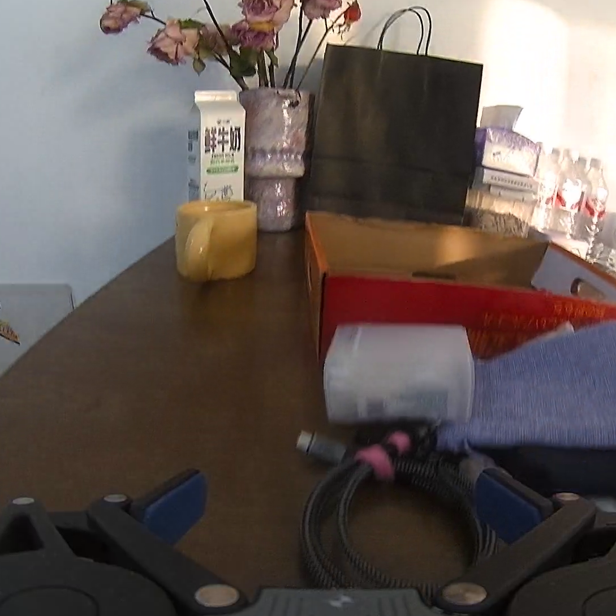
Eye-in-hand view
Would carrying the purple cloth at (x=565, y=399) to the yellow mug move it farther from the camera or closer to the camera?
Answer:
farther
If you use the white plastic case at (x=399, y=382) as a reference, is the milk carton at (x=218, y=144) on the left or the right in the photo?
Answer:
left
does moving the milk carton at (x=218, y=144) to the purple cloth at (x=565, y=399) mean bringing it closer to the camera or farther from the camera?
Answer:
closer
